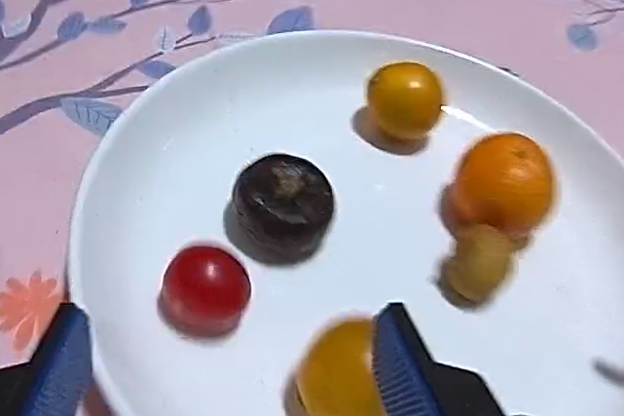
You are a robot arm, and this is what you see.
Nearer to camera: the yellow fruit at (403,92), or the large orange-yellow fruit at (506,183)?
large orange-yellow fruit
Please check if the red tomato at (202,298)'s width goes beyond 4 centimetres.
no
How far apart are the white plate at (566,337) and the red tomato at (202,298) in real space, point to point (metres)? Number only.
0.152
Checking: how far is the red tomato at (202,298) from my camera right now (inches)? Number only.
7.7
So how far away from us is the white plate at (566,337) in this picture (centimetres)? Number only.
21.4
